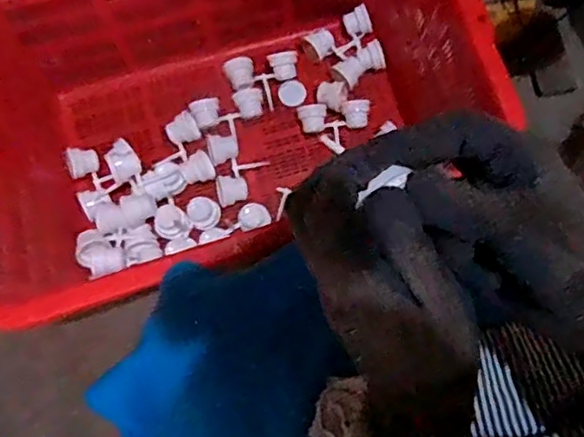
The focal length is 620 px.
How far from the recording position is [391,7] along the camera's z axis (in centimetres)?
89.1

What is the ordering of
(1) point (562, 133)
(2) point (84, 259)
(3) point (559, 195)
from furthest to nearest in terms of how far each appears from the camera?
(1) point (562, 133) > (2) point (84, 259) > (3) point (559, 195)

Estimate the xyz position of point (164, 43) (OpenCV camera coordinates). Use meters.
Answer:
(-0.192, -0.267, 0.952)

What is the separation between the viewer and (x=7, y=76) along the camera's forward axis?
33.27 inches

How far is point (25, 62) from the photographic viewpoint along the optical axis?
89.1 cm

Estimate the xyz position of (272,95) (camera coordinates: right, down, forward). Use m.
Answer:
(-0.029, -0.194, 0.968)

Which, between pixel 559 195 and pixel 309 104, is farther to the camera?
pixel 309 104

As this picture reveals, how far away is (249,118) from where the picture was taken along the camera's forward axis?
945mm

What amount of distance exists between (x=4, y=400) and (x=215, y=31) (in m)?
0.620

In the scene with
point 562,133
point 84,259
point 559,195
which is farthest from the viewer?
point 562,133

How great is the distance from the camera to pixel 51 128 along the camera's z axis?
3.029 feet

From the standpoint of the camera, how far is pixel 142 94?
0.980 meters

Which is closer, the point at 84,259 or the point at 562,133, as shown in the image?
the point at 84,259

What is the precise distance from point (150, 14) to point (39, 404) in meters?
0.586

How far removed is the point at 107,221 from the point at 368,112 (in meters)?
0.415

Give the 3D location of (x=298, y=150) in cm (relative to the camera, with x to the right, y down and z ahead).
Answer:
(1.1, -10.4, 94.3)

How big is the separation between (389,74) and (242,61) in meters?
0.231

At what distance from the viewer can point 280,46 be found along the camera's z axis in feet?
3.275

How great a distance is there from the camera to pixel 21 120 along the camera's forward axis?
0.860 metres

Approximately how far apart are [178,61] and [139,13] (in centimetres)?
9.2

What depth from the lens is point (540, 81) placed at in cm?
98.0

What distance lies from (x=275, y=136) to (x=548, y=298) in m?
0.690
